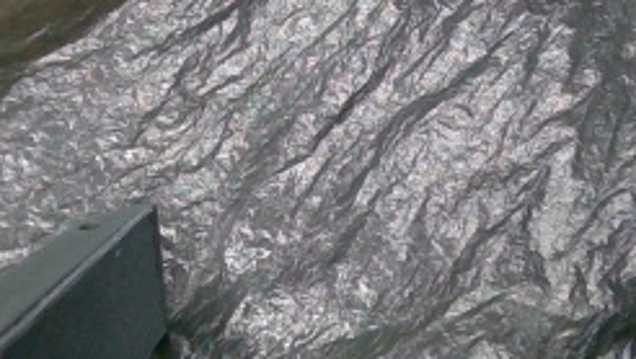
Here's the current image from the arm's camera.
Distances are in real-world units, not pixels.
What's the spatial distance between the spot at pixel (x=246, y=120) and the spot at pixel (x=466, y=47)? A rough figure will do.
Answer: The distance is about 0.05 m.
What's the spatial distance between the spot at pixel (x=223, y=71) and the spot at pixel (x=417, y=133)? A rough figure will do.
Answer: The distance is about 0.04 m.
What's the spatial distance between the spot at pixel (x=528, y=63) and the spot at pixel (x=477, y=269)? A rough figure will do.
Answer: The distance is about 0.04 m.
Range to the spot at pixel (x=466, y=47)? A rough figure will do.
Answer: Somewhere near 0.11 m.
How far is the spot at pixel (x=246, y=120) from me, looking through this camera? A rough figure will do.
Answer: Roughly 0.11 m from the viewpoint.
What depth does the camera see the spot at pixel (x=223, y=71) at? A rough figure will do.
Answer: Roughly 0.11 m from the viewpoint.
